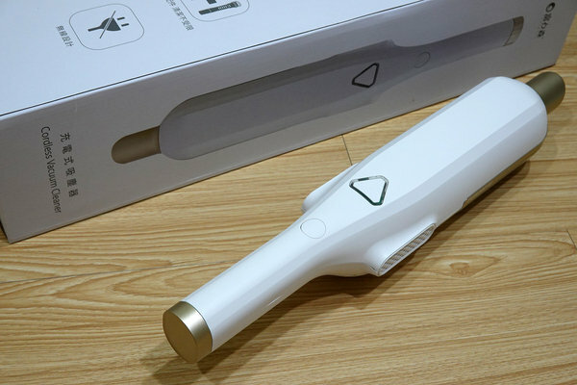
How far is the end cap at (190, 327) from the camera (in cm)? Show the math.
Edge pixels: (171, 307), (204, 357)
True size ≈ 4.0 cm
Size in pixels = √((204 - 171)² + (357 - 307)²) = 60 px
Focal length ≈ 860 px
Depth = focal length × true size / size in pixels = 860 × 4.0 / 60 = 57.3 cm
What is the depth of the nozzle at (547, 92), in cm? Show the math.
Edge pixels: (538, 74), (559, 104)
True size ≈ 3.4 cm
Size in pixels = √((559 - 538)² + (104 - 74)²) = 37 px
Depth = focal length × true size / size in pixels = 860 × 3.4 / 37 = 79.0 cm
